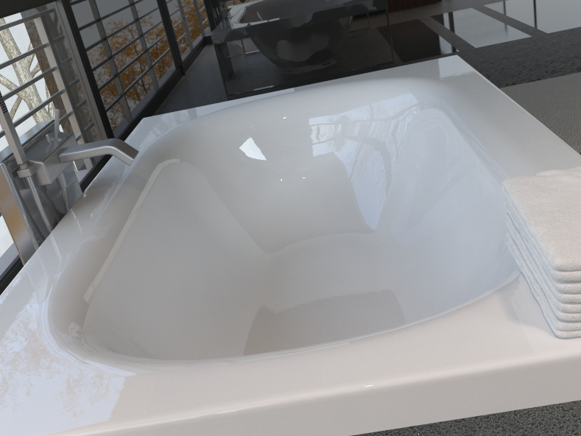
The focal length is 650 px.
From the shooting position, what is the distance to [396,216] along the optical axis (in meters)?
2.33

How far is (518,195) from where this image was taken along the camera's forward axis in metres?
1.06

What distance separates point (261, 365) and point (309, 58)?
3040 mm

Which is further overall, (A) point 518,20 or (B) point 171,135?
(A) point 518,20

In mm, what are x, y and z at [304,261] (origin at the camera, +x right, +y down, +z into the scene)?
(50, 153, 2322)

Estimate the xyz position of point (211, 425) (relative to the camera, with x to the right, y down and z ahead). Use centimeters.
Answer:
(-11, 30, 94)

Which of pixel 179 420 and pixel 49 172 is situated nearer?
pixel 179 420

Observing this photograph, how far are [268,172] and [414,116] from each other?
0.61 m

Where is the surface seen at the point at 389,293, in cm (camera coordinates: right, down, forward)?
(31, 23, 201)

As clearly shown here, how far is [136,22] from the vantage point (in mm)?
3739

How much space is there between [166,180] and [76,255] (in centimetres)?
68

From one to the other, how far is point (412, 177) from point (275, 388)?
4.91 ft

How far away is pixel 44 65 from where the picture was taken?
645 cm

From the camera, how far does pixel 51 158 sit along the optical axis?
1.78m

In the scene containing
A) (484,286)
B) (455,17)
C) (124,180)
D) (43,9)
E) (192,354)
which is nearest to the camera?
(484,286)

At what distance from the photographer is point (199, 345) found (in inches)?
68.7

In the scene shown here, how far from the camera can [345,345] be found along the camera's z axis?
1008 millimetres

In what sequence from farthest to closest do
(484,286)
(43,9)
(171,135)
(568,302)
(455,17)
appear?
1. (43,9)
2. (455,17)
3. (171,135)
4. (484,286)
5. (568,302)

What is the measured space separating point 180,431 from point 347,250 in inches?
57.1

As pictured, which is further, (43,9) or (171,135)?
(43,9)

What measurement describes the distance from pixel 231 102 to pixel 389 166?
0.72 meters

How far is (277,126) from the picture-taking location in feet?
8.41

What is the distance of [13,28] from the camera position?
438cm
